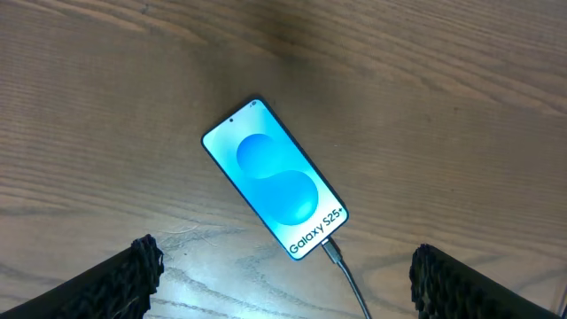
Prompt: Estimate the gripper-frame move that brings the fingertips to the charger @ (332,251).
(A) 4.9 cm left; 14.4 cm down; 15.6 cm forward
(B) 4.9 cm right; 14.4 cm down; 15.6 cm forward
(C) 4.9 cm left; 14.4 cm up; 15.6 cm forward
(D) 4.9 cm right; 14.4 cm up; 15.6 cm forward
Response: (B) 4.9 cm right; 14.4 cm down; 15.6 cm forward

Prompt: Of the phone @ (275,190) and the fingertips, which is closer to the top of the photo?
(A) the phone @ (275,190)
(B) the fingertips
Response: (A) the phone @ (275,190)

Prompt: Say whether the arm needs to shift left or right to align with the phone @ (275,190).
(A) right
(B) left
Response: (B) left

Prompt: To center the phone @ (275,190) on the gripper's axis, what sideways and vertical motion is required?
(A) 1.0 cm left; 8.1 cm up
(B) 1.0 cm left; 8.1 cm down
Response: (B) 1.0 cm left; 8.1 cm down

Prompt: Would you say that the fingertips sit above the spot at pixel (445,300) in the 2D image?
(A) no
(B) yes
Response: (B) yes

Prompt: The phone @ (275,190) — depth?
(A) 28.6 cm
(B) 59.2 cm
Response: (A) 28.6 cm

